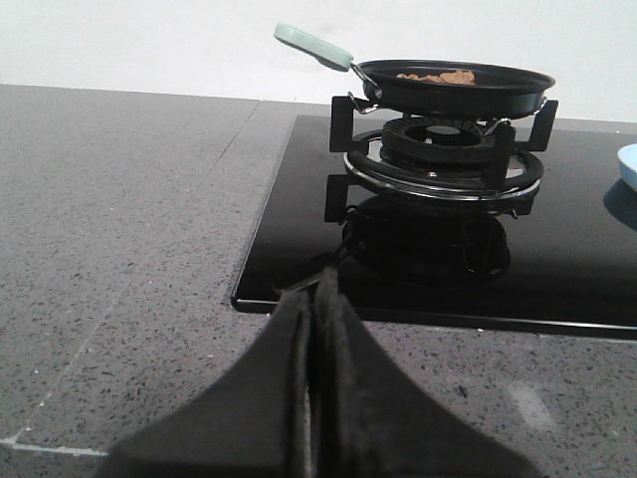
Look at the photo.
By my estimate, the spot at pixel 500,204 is 38.5 cm from the camera.
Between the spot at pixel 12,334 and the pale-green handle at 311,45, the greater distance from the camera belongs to the pale-green handle at 311,45.
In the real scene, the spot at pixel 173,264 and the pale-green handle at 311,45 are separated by 18.8 cm, point to point.
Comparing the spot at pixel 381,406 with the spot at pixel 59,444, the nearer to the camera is the spot at pixel 381,406.
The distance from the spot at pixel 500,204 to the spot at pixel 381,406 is 34.4 cm.
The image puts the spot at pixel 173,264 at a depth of 28.9 cm.
